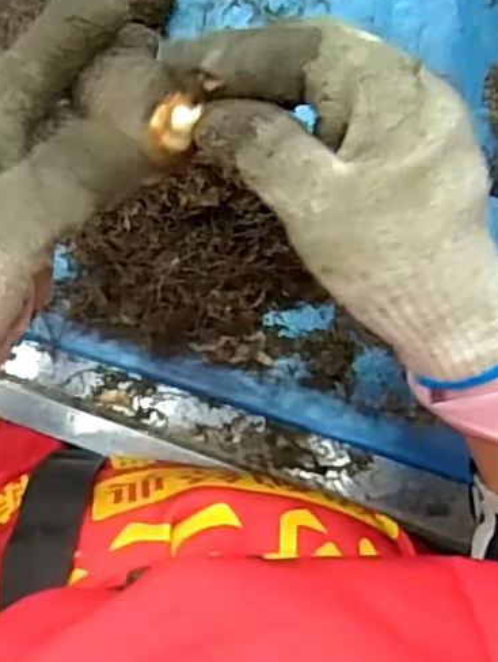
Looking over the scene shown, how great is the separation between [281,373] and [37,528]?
0.17 m

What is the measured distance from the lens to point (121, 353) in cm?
44.8

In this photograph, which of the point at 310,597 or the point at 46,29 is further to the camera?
the point at 46,29

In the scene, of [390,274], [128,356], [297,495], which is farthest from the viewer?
[128,356]

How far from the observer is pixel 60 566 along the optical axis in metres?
0.33

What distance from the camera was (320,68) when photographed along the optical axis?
240 mm

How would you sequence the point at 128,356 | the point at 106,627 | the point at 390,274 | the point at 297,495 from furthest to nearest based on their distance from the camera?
the point at 128,356
the point at 297,495
the point at 390,274
the point at 106,627

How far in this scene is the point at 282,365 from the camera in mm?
455

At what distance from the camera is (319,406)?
0.46 m

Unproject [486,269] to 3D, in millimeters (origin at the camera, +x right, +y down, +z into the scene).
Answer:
(81, -21, 263)

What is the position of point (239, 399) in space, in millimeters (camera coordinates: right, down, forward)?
(-6, 39, 452)

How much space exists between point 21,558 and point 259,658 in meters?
0.15

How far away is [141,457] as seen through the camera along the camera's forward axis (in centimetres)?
42.7

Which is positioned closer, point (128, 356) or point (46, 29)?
point (46, 29)

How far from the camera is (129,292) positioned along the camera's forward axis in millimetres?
432

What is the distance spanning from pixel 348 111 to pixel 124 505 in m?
0.21

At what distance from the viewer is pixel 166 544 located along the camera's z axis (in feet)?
1.08

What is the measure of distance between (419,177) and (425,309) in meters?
0.05

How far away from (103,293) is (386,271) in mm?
219

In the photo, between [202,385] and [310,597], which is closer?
[310,597]

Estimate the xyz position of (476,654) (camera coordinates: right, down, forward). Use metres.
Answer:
(0.065, 0.091, 0.233)

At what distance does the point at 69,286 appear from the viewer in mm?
445

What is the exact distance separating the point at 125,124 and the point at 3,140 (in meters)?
0.04
